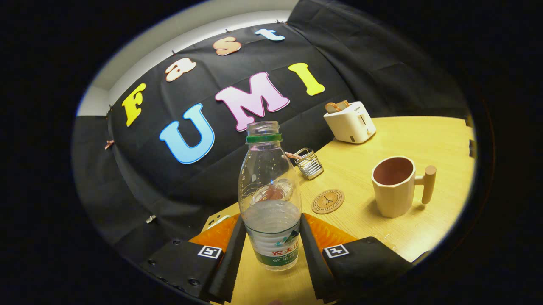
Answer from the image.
Query: Camera distance of the coaster at 328,201 (mm)? Reply in plain English.
Result: The depth of the coaster at 328,201 is 307 mm.
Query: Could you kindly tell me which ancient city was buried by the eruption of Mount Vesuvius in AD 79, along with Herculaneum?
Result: Pompeii
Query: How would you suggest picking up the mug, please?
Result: By its handle, keeping it upright
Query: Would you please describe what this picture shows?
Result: A wide-angle view shows a gripper at a clear bottle on a yellowish wooden table, with a mug, a round coaster and a white toaster nearby, and colourful letters reading "Fast UMI" on a black cloth behind.
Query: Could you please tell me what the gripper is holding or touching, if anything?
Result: A clear plastic bottle
